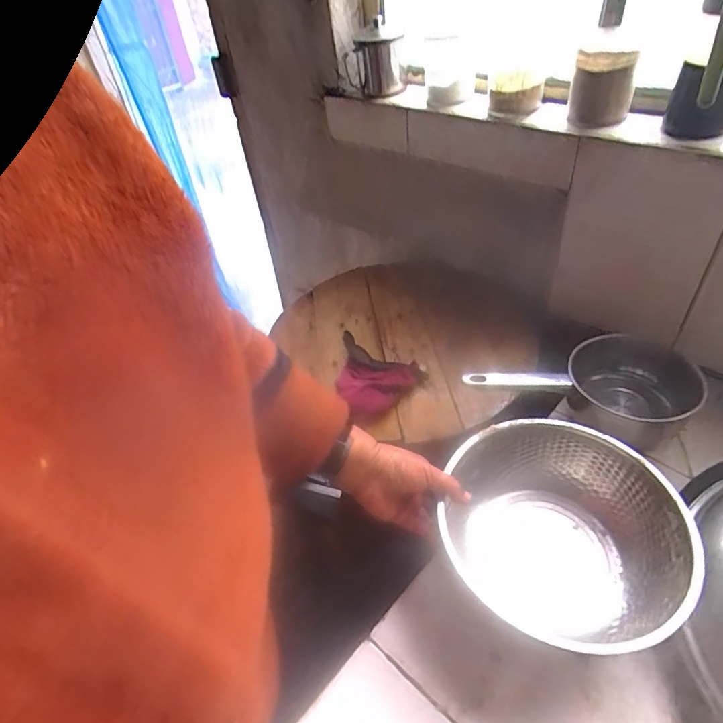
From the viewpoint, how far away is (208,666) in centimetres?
20.2

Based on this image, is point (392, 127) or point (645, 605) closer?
point (645, 605)

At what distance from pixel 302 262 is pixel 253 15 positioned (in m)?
0.511

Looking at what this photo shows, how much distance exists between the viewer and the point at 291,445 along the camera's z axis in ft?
1.564

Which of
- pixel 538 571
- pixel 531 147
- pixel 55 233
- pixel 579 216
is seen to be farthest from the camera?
pixel 579 216

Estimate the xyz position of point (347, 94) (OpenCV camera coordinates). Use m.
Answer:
(-0.026, -0.472, 0.862)

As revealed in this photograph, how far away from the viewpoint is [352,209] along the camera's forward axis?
104.0 centimetres

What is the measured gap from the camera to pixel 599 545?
0.555 m

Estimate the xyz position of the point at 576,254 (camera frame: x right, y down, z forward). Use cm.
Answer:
(39.0, -19.4, 88.4)

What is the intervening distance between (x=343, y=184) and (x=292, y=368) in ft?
2.140

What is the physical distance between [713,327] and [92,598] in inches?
35.57

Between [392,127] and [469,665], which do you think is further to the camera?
[392,127]

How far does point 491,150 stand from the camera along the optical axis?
2.456 feet

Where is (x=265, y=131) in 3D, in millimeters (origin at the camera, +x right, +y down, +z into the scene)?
(-208, -496, 1051)

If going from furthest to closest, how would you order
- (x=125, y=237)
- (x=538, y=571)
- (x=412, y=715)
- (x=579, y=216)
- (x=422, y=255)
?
(x=422, y=255)
(x=579, y=216)
(x=538, y=571)
(x=412, y=715)
(x=125, y=237)

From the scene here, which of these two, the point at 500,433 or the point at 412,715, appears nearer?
the point at 412,715

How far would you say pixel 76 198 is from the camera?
21.2 centimetres

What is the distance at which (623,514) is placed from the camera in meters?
0.556

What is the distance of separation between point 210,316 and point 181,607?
5.42 inches

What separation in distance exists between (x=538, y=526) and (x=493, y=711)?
20.2 centimetres

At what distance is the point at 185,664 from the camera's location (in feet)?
0.633

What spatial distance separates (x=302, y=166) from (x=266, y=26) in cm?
25.5

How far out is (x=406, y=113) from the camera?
2.678 feet
